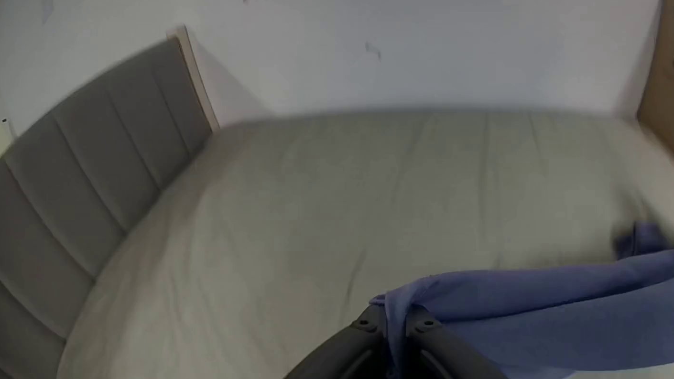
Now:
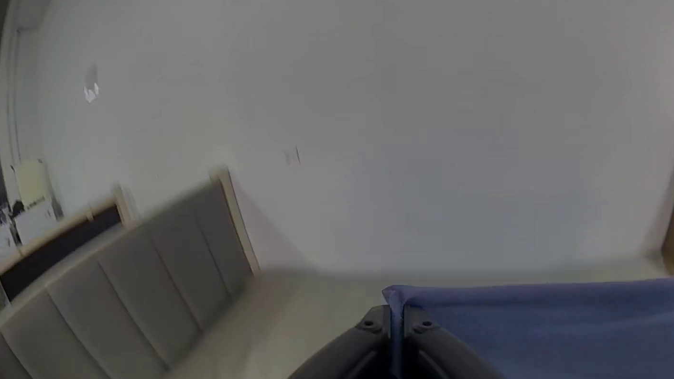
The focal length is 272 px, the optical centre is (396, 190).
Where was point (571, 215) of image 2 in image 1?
[539, 52]
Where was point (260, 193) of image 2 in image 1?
[218, 46]
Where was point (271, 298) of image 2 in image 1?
[230, 146]
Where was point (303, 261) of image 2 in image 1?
[263, 111]
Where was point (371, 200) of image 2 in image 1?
[329, 31]
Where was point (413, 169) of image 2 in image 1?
out of view
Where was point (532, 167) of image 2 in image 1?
out of view
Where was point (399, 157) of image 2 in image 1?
out of view
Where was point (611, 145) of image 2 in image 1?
out of view
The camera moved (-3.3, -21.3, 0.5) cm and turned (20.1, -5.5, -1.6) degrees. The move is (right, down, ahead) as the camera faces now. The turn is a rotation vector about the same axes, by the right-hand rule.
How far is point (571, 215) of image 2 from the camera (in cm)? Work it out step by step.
Same point in image 1: (539, 52)
Lens distortion: too large to triangulate
Depth by eye ≈ 68.2 cm
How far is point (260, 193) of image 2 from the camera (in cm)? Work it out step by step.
Same point in image 1: (218, 46)
Lens distortion: too large to triangulate
Depth by eye ≈ 81.1 cm
